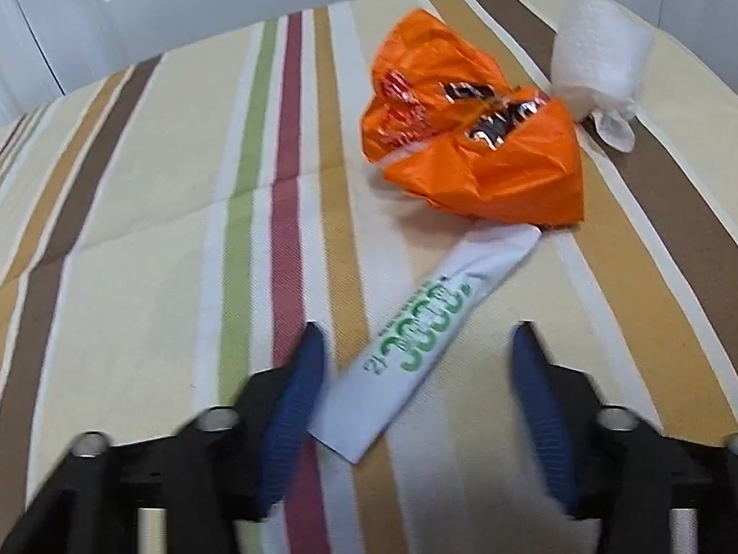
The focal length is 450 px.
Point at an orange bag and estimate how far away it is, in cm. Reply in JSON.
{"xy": [498, 153], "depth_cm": 13.9}
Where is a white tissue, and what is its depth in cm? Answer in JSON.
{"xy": [600, 47], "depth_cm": 17.1}
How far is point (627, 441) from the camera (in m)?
0.07
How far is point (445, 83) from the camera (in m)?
0.15
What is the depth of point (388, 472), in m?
0.11
